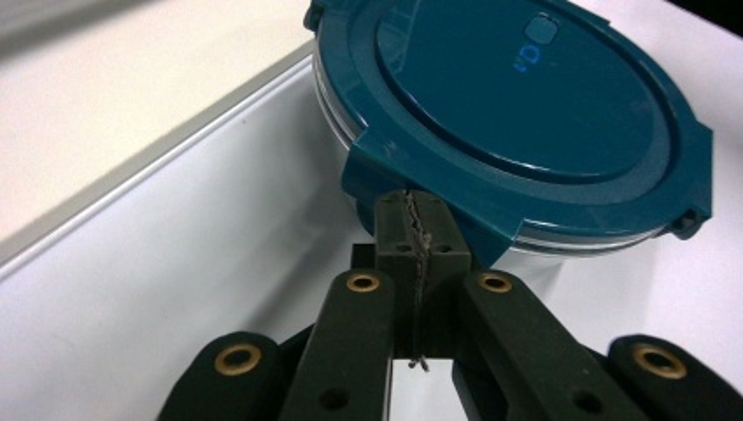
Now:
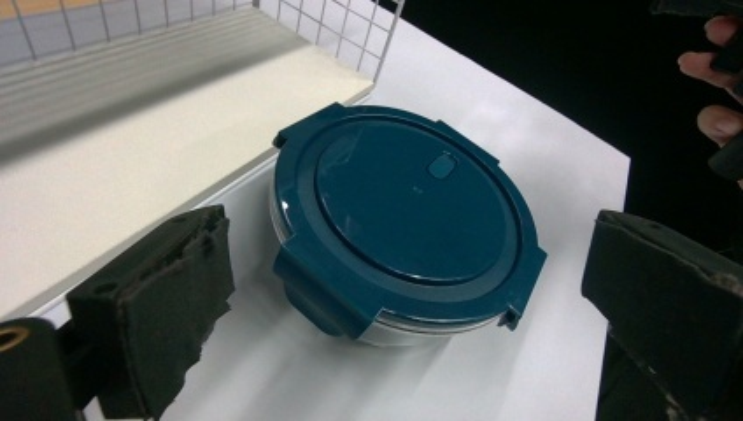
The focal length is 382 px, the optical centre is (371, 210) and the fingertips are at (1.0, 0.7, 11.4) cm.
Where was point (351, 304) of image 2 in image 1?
[476, 217]
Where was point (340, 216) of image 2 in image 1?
[425, 97]
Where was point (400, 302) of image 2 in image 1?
[545, 210]
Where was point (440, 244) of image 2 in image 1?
[574, 130]
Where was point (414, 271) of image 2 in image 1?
[551, 164]
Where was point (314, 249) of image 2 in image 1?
[402, 146]
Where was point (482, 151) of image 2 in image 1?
[584, 11]
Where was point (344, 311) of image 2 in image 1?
[466, 228]
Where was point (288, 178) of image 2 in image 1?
[341, 51]
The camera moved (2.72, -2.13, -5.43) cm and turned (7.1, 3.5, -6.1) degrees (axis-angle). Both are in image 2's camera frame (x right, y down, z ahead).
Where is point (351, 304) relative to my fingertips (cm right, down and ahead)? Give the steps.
Match in image 1: (476, 217)
Lens distortion: small
Without the rotation = (476, 217) rotated by (-7.1, -3.5, 6.1) degrees = (449, 274)
Disparity in x = 449 - 351 = 98 px
Pixels from centre = 449 - 371 = 78 px
Depth = (focal length * move right - pixels from centre * move ahead) / disparity = (382 * 2.72 - 78 * (-5.43)) / 98 = (1039.04 - (-423.54)) / 98 = 1462.58 / 98 = 14.9 cm
Right of the camera = (x - centre x) * depth / focal length = (351 - 371) * 14.9 / 382 = -0.8 cm
Down from the camera = (y - centre y) * depth / focal length = (304 - 210) * 14.9 / 382 = 3.7 cm
Offset = (right, down, depth) - fingertips = (-0.8, 3.7, 14.9) - (1.0, 0.7, 11.4) = (-1.8, 3.0, 3.5) cm
Between the fingers? no
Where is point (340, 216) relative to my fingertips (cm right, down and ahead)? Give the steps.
Match in image 1: (425, 97)
Lens distortion: small
Without the rotation = (425, 97) rotated by (-7.1, -3.5, 6.1) degrees = (409, 152)
Disparity in x = 409 - 340 = 69 px
Pixels from centre = 409 - 371 = 38 px
Depth = (focal length * move right - pixels from centre * move ahead) / disparity = (382 * 2.72 - 38 * (-5.43)) / 69 = (1039.04 - (-206.34)) / 69 = 1245.38 / 69 = 18.0 cm
Right of the camera = (x - centre x) * depth / focal length = (340 - 371) * 18.0 / 382 = -1.5 cm
Down from the camera = (y - centre y) * depth / focal length = (216 - 210) * 18.0 / 382 = 0.3 cm
Offset = (right, down, depth) - fingertips = (-1.5, 0.3, 18.0) - (1.0, 0.7, 11.4) = (-2.5, -0.4, 6.6) cm
Between the fingers? no
